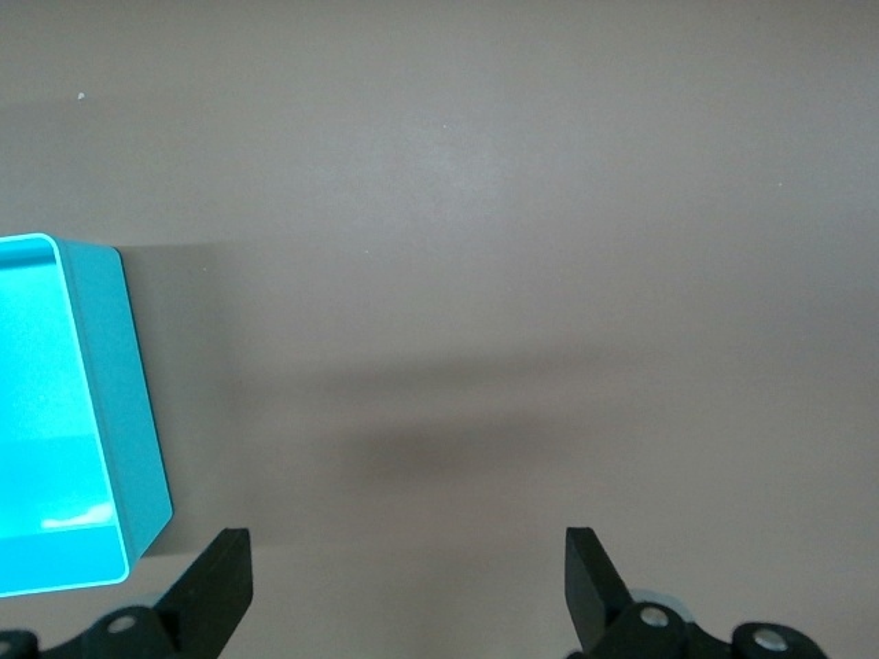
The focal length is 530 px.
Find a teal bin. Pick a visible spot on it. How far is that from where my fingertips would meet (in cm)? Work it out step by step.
Where the fingertips would meet: pixel (410, 536), depth ≈ 16.4 cm
Teal bin: pixel (84, 486), depth ≈ 57.5 cm
Forward = object depth - fingertip depth = 57.5 - 16.4 = 41.1 cm
Right of the fingertips ≈ -38.2 cm
Down from the fingertips ≈ 10.3 cm
Straight-line distance = sqrt(forward^2 + right^2 + down^2) = sqrt(41.1^2 + (-38.2)^2 + 10.3^2) = 57.0 cm
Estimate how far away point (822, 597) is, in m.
0.604
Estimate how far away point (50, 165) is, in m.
0.526
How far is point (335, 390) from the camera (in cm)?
56.4
